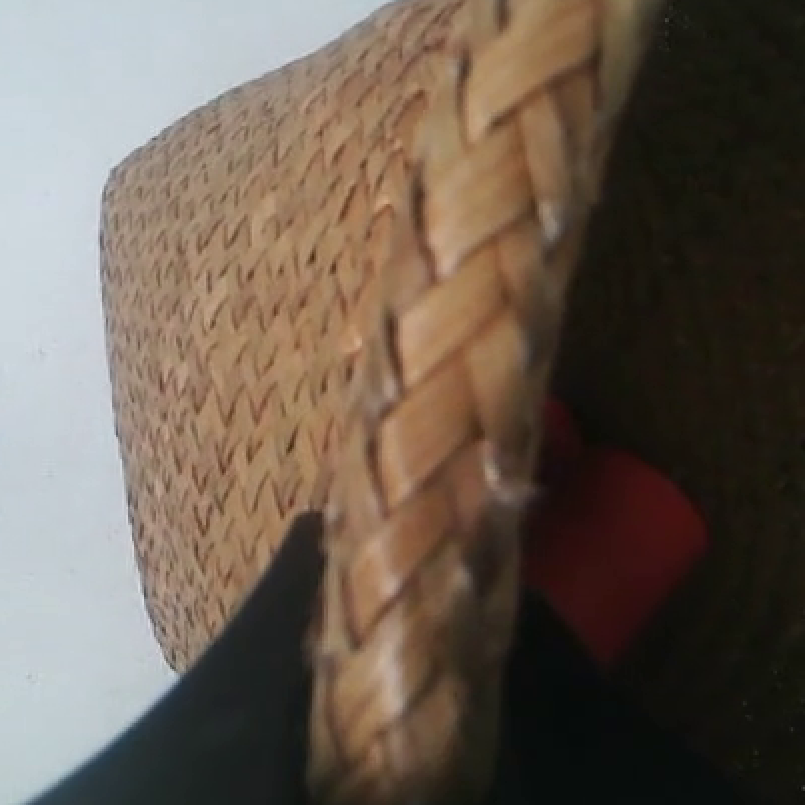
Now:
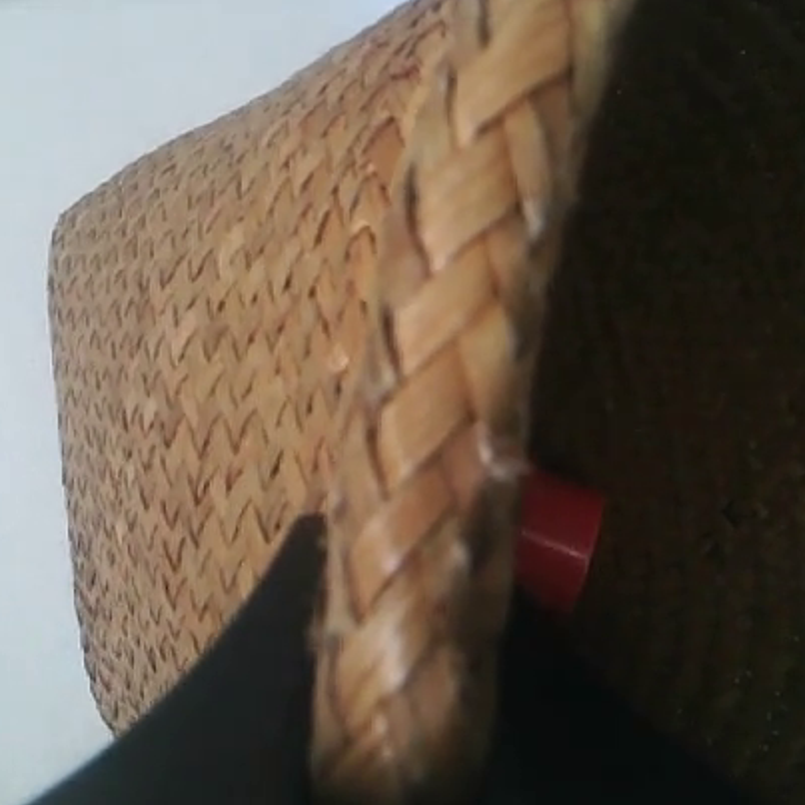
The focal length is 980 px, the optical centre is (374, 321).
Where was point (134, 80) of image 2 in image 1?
out of view
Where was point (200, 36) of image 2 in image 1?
out of view
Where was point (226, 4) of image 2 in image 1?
out of view
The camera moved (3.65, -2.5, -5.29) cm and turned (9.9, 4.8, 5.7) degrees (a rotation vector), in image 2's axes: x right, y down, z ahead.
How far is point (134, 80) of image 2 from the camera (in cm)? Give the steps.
In image 1: out of view, so can't triangulate
Depth by eye: about 71.7 cm
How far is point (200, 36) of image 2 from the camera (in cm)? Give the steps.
In image 1: out of view, so can't triangulate
Depth by eye: about 76.8 cm
